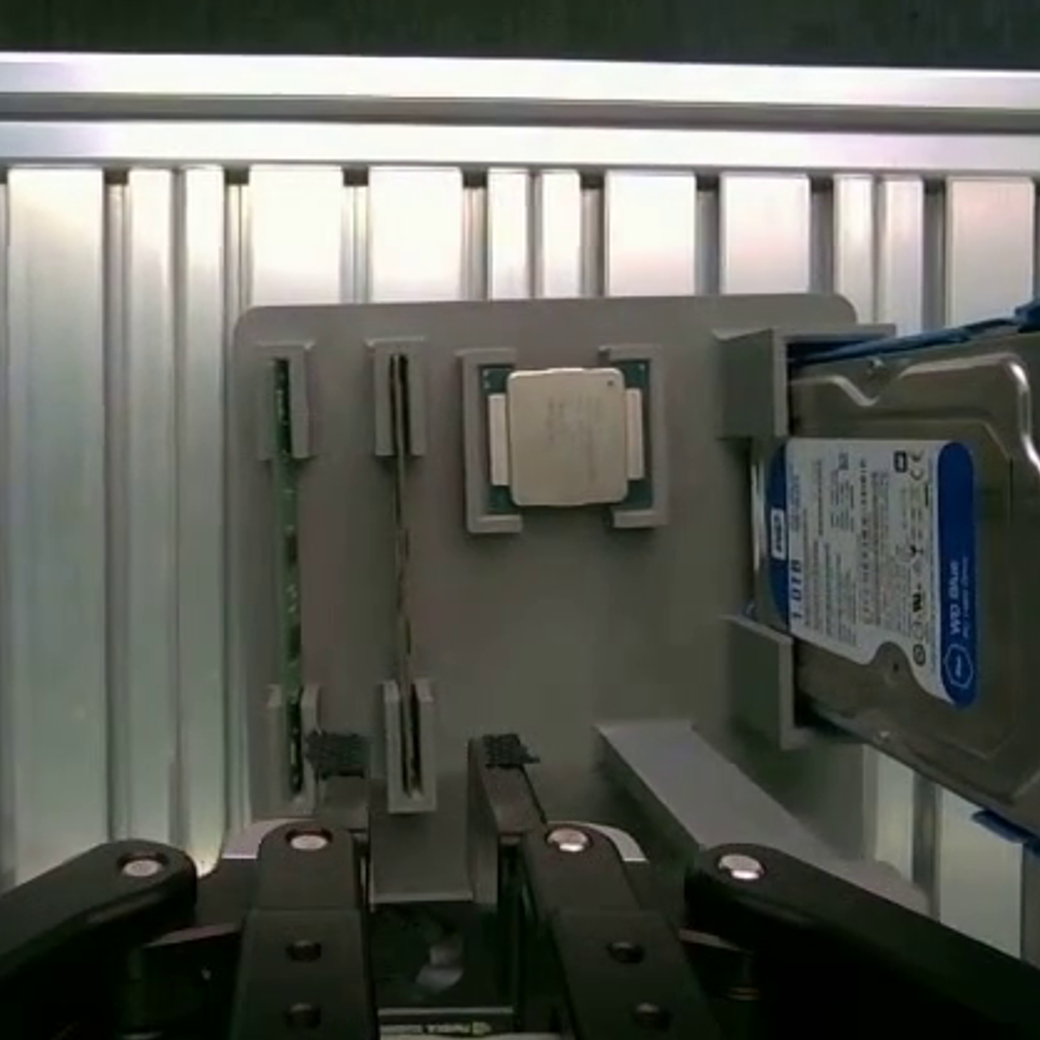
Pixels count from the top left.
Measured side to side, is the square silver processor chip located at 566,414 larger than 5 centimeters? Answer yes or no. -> no
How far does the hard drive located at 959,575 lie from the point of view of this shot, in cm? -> 21.4 centimeters
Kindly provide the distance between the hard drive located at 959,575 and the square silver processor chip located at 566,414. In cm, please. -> 12.4 centimeters
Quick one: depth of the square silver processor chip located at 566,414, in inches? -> 12.2 inches
